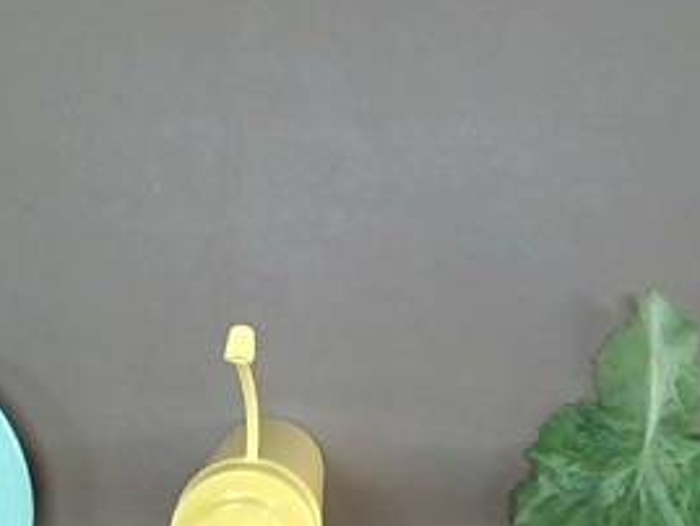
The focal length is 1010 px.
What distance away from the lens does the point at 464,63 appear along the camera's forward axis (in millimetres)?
570

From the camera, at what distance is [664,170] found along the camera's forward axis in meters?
0.57

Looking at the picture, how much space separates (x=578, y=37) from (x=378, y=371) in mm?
211

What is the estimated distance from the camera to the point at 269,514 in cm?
39.5

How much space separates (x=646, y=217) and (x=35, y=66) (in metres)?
0.35

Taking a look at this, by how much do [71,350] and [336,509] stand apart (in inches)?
6.91

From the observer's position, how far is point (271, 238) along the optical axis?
0.57m

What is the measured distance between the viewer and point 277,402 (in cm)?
56.5

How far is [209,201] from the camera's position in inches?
22.40

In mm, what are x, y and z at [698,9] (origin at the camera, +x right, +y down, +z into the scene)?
(188, -135, 570)

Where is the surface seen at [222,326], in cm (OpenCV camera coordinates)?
(-7.2, 3.7, 56.6)

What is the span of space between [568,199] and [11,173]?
0.31 meters

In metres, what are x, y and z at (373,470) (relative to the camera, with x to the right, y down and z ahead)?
(0.013, 0.118, 0.563)

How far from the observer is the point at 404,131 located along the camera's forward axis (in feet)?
1.87

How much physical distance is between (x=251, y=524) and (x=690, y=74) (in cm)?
35.1

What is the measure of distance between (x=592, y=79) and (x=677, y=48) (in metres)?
0.05

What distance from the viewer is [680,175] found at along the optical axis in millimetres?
567

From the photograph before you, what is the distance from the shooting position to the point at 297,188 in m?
0.57
